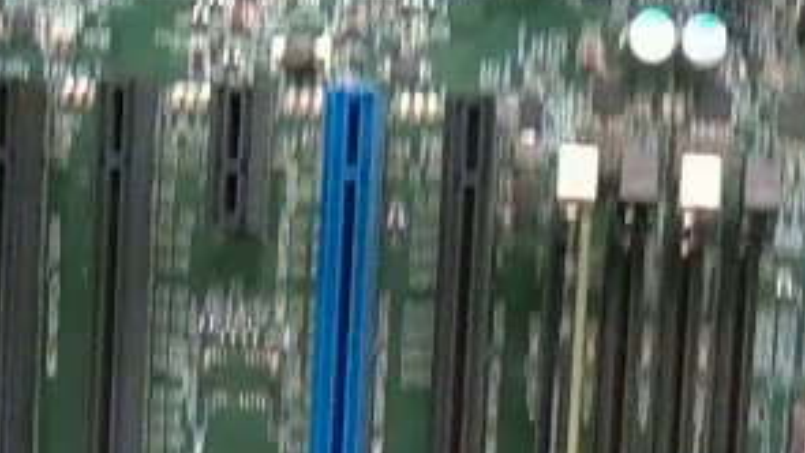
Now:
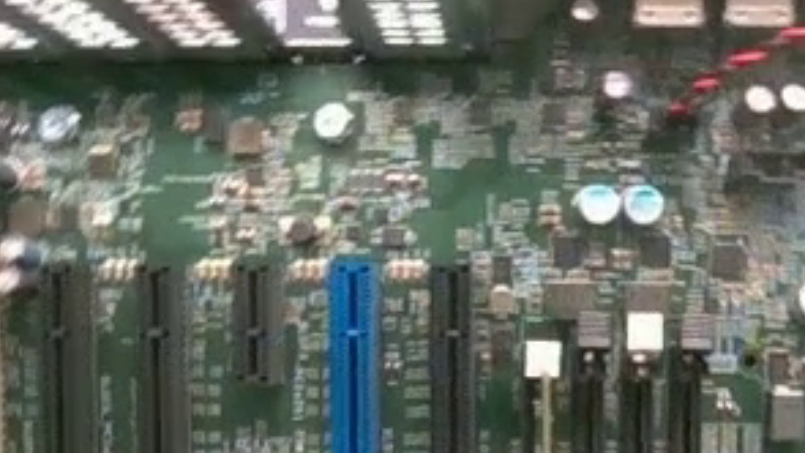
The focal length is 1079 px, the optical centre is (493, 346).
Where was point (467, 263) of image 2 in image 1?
[492, 101]
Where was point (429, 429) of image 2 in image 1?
[435, 300]
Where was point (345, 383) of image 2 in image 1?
[338, 236]
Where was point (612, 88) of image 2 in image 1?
out of view
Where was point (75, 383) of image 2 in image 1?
[18, 219]
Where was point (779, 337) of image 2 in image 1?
out of view
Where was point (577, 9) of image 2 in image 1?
out of view
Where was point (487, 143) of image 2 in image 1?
out of view
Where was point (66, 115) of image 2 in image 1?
out of view
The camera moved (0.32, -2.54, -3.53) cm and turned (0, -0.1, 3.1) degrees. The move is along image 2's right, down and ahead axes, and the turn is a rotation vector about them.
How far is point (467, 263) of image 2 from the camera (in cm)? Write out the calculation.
Match in image 1: (492, 101)
Lens distortion: small
With the camera's turn undone = (492, 101) rotated by (0, 0.1, -3.1) degrees = (481, 101)
Shift in y = 101 - 263 = -162 px
Pixels from centre = 101 - 346 = -245 px
Depth = (focal length · move down - pixels from centre · move ahead) / shift = (1079 · (-2.54) - (-245) · (-3.53)) / (-162) = (-2740.66 - 864.85) / (-162) = -3605.51 / (-162) = 22.3 cm
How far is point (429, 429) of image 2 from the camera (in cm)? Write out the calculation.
Match in image 1: (435, 300)
Lens distortion: small
With the camera's turn undone = (435, 300) rotated by (0, 0.1, -3.1) degrees = (434, 303)
Shift in y = 303 - 429 = -126 px
Pixels from centre = 303 - 346 = -43 px
Depth = (focal length · move down - pixels from centre · move ahead) / shift = (1079 · (-2.54) - (-43) · (-3.53)) / (-126) = (-2740.66 - 151.79) / (-126) = -2892.45 / (-126) = 23.0 cm
